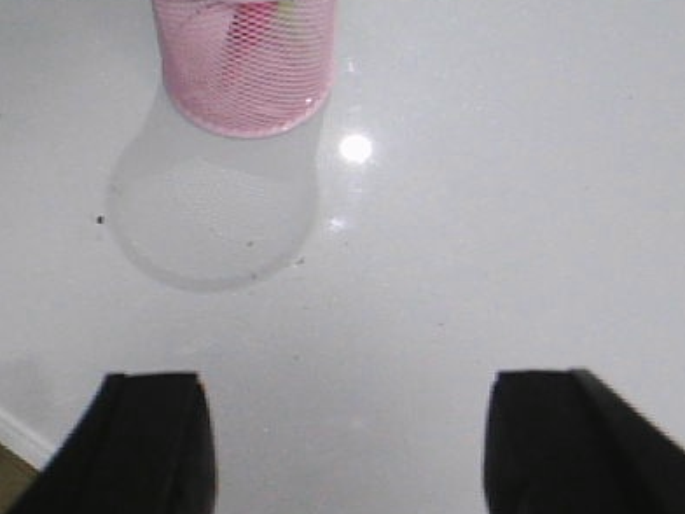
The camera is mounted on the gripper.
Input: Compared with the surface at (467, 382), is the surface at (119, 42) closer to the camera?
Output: No
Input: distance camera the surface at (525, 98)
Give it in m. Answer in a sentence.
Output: From the look of it, the surface at (525, 98) is 0.41 m from the camera.
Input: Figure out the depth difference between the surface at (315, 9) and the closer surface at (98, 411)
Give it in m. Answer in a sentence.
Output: The surface at (315, 9) sits deeper in the scene than the surface at (98, 411), by 0.22 m.
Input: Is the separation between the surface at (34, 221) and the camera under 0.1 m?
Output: No
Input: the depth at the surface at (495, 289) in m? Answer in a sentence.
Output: Relative to the camera, the surface at (495, 289) sits at a depth of 0.37 m.
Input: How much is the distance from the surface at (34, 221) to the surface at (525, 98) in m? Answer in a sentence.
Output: From the surface at (34, 221) to the surface at (525, 98) it is 0.23 m.
